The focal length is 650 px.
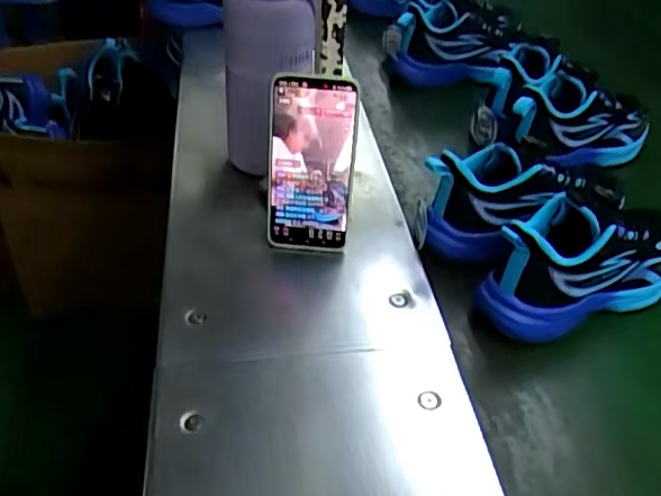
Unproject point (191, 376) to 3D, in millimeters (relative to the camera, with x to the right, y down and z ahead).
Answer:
(-109, 100, 506)

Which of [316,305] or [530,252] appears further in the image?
[316,305]

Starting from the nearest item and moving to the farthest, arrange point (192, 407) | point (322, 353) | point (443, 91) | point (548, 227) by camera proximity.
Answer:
point (192, 407), point (322, 353), point (548, 227), point (443, 91)

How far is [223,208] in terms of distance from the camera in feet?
2.214

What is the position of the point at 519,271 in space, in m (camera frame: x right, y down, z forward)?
(0.157, 0.020, 0.534)

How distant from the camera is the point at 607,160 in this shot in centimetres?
79.9

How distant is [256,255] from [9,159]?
0.765m

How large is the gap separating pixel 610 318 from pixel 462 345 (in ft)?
0.491

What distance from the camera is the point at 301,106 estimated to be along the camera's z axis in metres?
0.573

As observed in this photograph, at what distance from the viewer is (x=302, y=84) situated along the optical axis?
0.558 m

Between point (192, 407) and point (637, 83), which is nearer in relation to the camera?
point (192, 407)

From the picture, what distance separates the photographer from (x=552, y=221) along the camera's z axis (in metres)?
0.580

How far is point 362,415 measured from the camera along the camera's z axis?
1.606ft

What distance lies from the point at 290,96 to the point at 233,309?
194 millimetres

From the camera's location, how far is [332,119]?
574 mm

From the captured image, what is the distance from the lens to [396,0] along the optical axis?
1.090 m

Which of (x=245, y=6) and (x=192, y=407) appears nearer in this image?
(x=192, y=407)

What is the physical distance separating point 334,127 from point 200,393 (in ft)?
0.834

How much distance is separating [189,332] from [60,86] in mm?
954

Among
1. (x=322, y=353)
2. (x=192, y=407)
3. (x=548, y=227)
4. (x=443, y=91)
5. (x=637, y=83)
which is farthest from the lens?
(x=637, y=83)

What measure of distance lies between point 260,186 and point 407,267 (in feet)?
0.633

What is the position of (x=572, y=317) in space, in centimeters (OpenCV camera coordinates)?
(21.2, 6.1, 56.6)

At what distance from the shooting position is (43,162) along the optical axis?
1164 millimetres
